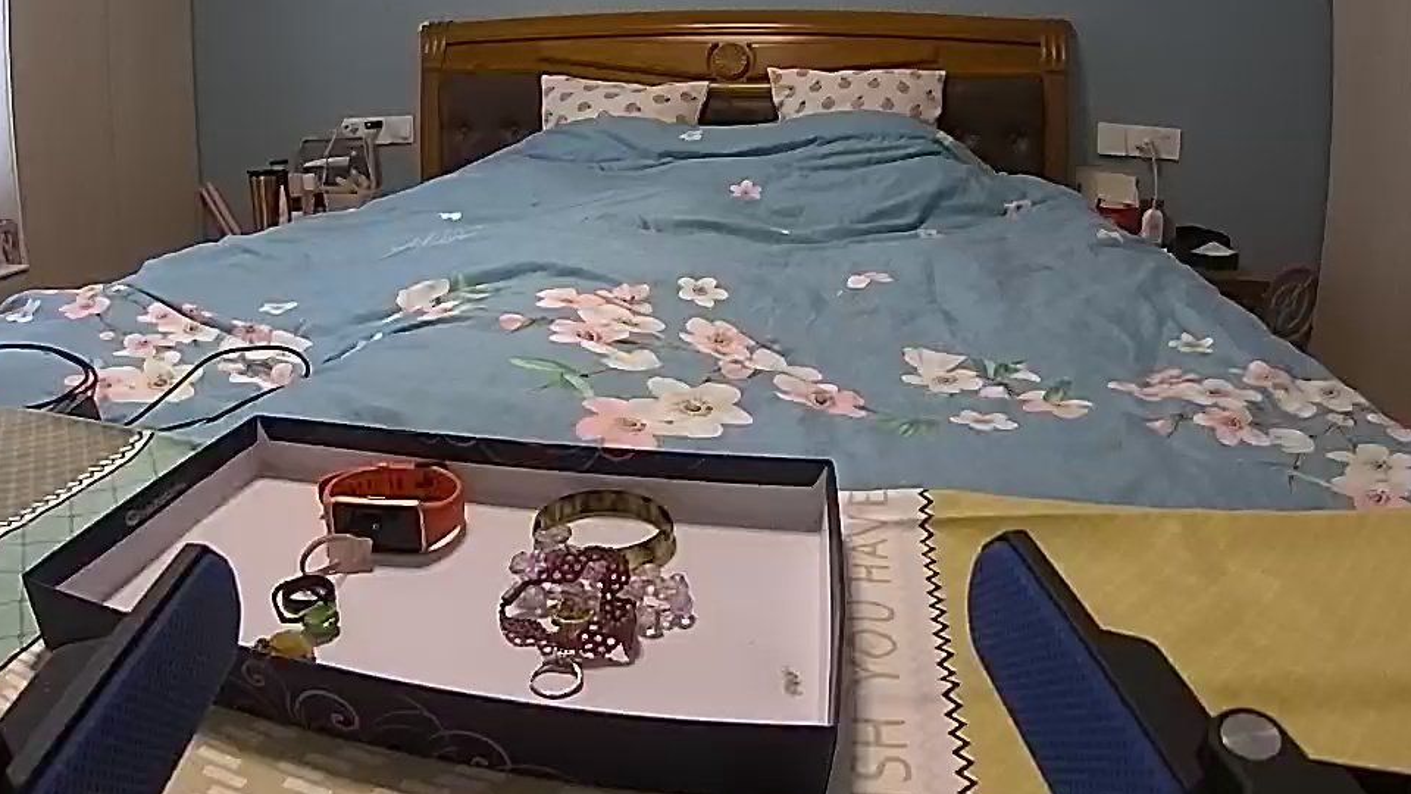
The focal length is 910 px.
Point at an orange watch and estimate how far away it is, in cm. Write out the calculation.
Location: (401, 506)
Opposite edges: (321, 508), (463, 508)
Apparent size = 463 - 321 = 142 px
Real size: about 6.3 cm
Distance = focal length * real size / apparent size = 910 * 6.3 / 142 = 40.4 cm
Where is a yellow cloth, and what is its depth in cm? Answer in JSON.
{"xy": [1341, 600], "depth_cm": 27.4}
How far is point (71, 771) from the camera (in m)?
0.063
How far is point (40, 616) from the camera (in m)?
0.288
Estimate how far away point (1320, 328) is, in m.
1.994
